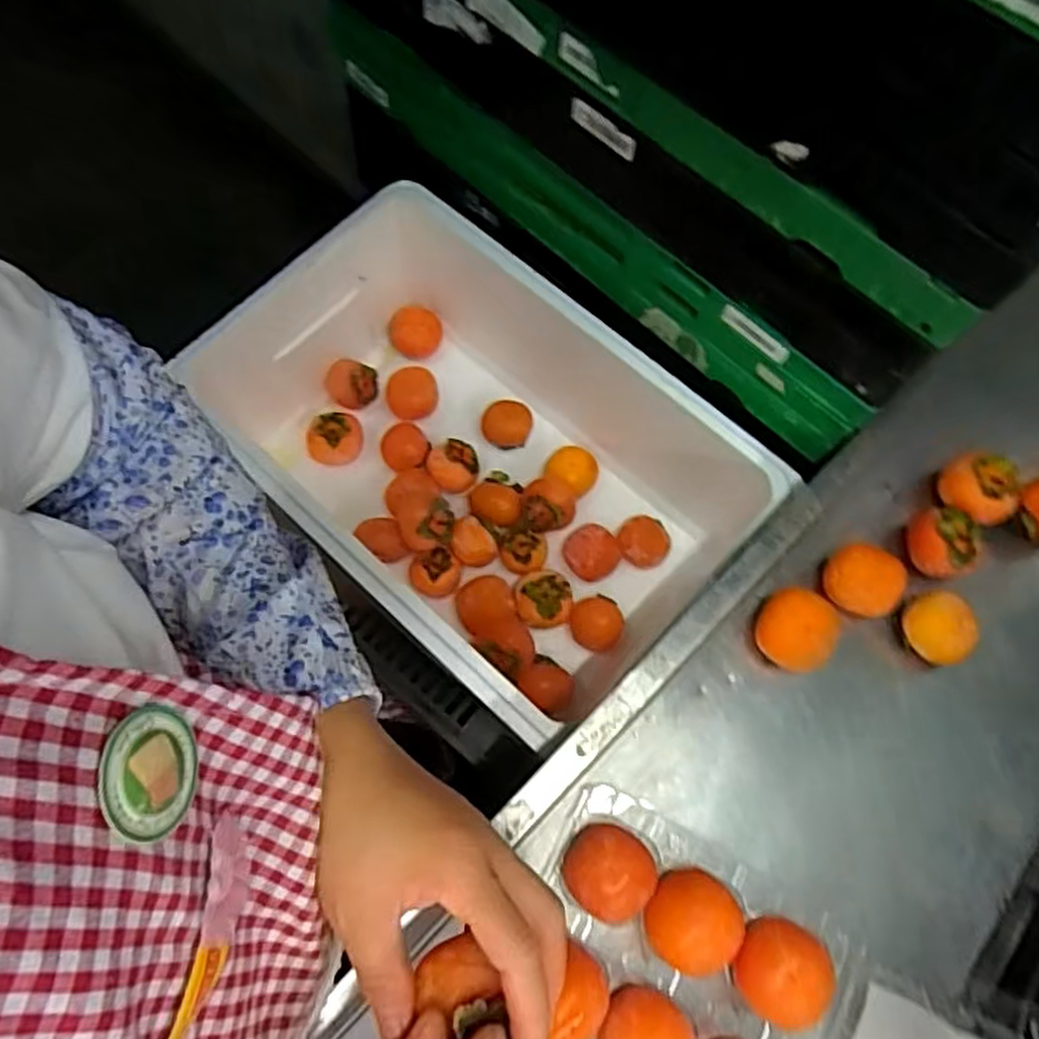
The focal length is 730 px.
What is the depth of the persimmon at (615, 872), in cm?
44.4
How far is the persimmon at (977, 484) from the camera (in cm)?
54.0
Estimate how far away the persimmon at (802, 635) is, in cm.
50.1
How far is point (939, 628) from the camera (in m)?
0.487
